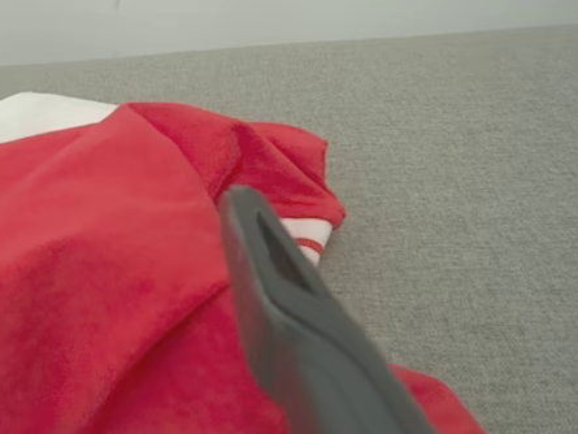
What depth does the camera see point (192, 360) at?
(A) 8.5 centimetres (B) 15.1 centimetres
B
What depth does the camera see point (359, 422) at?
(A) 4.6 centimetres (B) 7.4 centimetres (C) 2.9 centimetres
B
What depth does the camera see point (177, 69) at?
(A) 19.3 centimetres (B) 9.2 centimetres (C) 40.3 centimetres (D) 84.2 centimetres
C
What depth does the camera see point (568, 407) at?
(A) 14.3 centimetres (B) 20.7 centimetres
B
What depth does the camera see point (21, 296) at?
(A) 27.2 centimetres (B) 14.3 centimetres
B
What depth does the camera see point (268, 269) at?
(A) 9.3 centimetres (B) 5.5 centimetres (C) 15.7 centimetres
A
